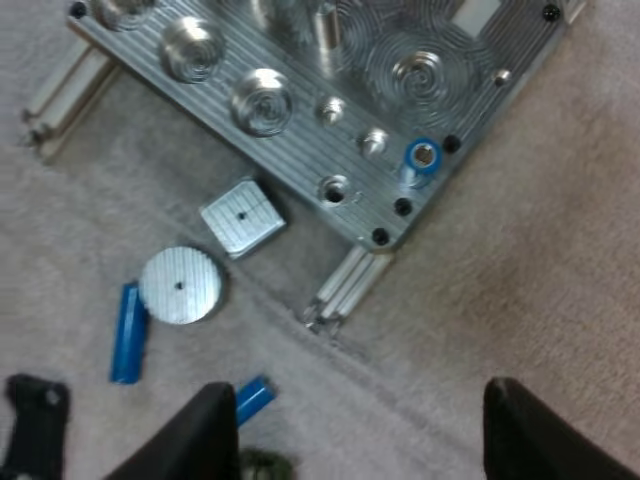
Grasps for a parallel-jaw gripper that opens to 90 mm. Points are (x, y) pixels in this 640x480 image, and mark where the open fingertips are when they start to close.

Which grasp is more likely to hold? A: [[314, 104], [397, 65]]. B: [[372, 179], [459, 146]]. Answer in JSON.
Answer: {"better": "B", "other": "misses"}

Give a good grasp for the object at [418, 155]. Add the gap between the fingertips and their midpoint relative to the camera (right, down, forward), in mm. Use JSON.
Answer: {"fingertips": [[384, 150], [451, 184]], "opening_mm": 41, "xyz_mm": [49, -45, 332]}

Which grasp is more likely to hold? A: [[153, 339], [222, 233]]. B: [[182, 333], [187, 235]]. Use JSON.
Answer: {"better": "B", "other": "blocked"}

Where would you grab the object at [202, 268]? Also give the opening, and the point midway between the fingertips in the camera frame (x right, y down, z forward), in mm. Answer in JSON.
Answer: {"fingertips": [[189, 231], [189, 337]], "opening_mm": 70, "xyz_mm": [-91, 23, 402]}

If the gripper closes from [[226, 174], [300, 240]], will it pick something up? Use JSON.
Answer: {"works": true}

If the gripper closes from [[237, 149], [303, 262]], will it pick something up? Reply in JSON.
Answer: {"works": true}

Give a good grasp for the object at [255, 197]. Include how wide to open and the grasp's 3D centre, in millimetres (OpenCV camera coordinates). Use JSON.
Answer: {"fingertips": [[195, 217], [301, 225]], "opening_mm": 71, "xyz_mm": [-52, -19, 402]}

